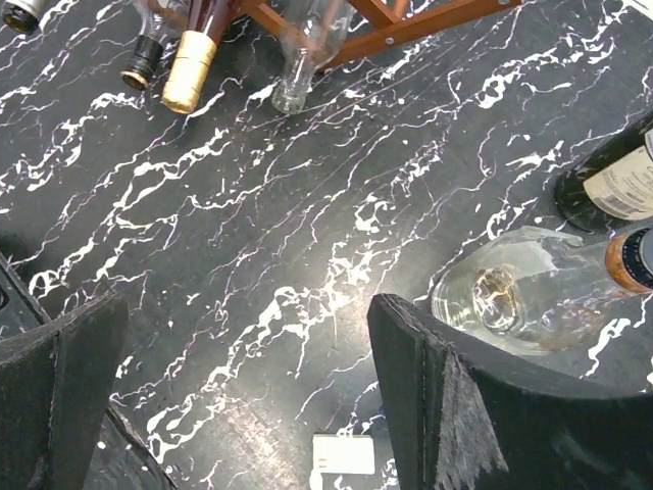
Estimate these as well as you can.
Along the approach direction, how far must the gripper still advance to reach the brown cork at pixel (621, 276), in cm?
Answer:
Around 3.6 cm.
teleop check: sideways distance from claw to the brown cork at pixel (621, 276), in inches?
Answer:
Right: 6.7 in.
